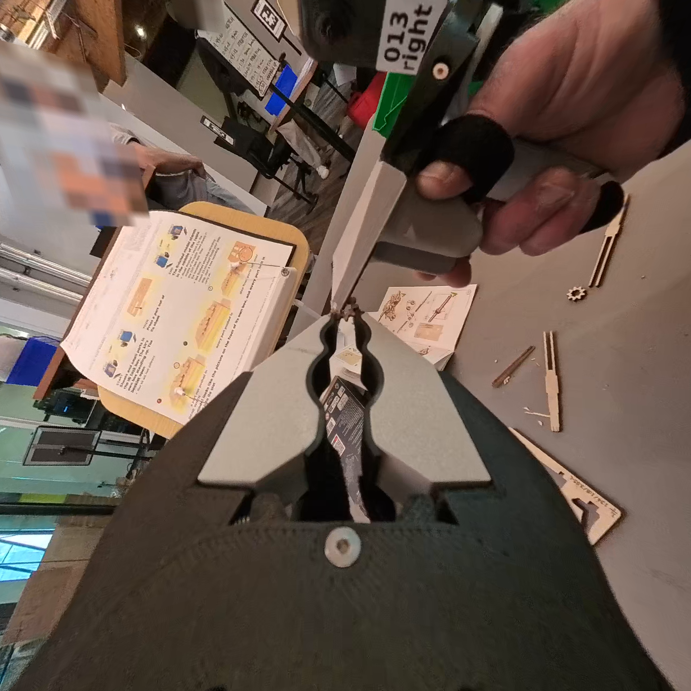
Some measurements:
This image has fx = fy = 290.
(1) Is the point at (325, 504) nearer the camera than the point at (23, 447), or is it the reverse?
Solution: the point at (325, 504)
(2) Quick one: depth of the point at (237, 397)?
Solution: approximately 8.4 centimeters
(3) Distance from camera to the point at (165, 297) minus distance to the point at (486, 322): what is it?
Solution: approximately 9.7 centimeters
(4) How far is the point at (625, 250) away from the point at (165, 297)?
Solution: approximately 54.0 centimeters
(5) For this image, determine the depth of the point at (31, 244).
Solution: approximately 326.9 centimeters
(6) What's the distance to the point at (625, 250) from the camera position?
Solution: approximately 25.2 centimeters
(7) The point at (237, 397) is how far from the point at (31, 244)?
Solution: approximately 488.0 centimeters
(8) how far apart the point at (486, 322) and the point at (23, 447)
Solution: approximately 526.1 centimeters
